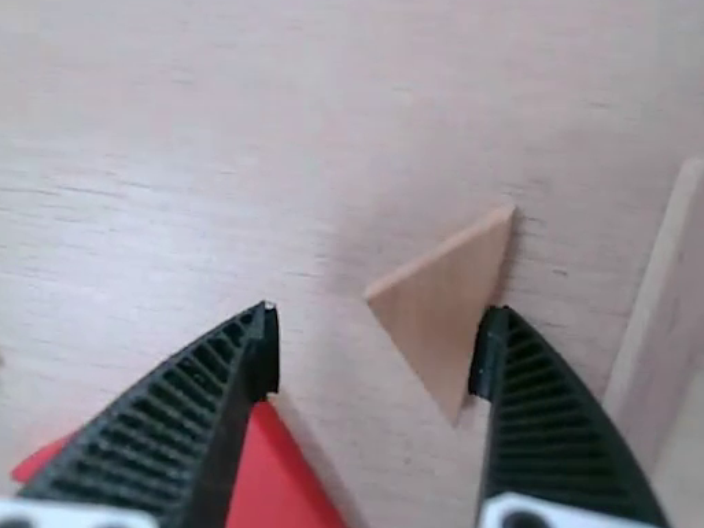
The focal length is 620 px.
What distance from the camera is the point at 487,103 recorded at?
126 mm

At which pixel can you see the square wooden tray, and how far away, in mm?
(675, 285), 127 mm

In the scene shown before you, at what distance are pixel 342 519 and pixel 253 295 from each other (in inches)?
2.38

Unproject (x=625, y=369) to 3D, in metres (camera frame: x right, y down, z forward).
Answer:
(0.056, 0.022, 0.134)

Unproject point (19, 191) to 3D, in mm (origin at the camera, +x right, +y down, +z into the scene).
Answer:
(-82, -18, 149)

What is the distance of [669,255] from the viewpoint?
0.412ft

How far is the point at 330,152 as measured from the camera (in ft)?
0.440

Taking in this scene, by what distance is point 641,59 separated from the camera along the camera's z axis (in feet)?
0.389

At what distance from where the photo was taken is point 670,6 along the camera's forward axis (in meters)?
0.115

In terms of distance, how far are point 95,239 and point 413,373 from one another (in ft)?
0.272

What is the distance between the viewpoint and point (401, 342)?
14.0 cm

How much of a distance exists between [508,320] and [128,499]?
7.7 cm

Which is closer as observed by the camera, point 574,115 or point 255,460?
point 574,115

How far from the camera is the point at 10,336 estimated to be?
0.161 m

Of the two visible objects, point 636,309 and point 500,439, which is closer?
point 500,439

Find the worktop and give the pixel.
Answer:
(162, 51)

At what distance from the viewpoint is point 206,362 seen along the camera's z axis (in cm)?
11.2

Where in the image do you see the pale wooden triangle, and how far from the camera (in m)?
(449, 291), 0.135 m
